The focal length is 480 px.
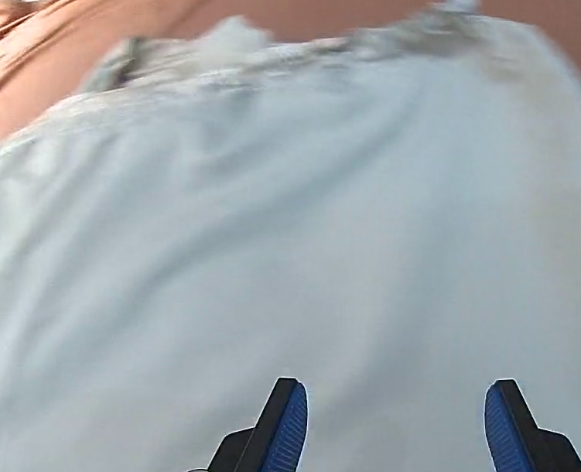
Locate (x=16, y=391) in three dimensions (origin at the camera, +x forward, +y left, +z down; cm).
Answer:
(19.0, 13.1, 6.6)

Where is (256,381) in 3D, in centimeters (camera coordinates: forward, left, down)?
(16.6, 1.3, 5.1)

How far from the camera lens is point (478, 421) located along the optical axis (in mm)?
138

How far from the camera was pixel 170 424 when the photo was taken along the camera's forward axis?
164mm

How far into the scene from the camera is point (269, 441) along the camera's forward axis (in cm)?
8.7

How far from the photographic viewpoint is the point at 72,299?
217mm

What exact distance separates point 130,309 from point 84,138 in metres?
0.165

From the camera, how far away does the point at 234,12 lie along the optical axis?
0.469 meters

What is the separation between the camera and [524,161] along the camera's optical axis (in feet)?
0.652

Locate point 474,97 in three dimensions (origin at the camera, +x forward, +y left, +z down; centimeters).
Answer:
(23.6, -9.4, -7.5)

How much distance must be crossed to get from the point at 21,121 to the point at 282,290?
18.01 inches

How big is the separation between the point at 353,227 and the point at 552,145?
0.103 m

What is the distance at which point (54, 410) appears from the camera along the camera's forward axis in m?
0.180

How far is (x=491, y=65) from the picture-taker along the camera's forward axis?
0.251 meters

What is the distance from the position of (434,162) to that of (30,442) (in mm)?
218

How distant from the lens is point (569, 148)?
0.196 meters

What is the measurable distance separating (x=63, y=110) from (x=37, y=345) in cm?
22.7
